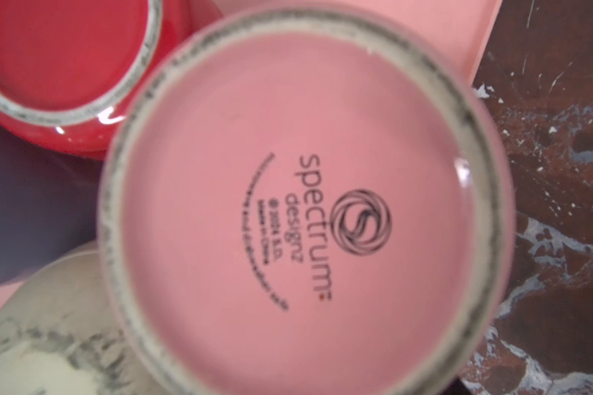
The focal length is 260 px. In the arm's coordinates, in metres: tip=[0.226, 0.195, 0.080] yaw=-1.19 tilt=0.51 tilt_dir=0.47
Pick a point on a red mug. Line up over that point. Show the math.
Red mug: pixel (78, 26)
Where the gripper would land: (335, 279)
Gap right in the image ≈ -0.082 m
Gap up in the image ≈ 0.102 m
Image right, in the arm's axes = (cos(yaw), sin(yaw)) = (cos(-1.19), sin(-1.19)) = (0.372, -0.928)
Image up, in the arm's axes = (-sin(yaw), cos(yaw)) = (0.928, 0.372)
Move = gap right × image right + gap up × image up = -0.082 × (0.372, -0.928) + 0.102 × (0.928, 0.372) = (0.064, 0.114) m
New position = tip + move = (0.226, 0.195) + (0.064, 0.114) = (0.290, 0.309) m
Length of the move = √(0.064² + 0.114²) = 0.131 m
Lined up before the move (within 0.02 m)? 0.131 ≥ 0.02, so no
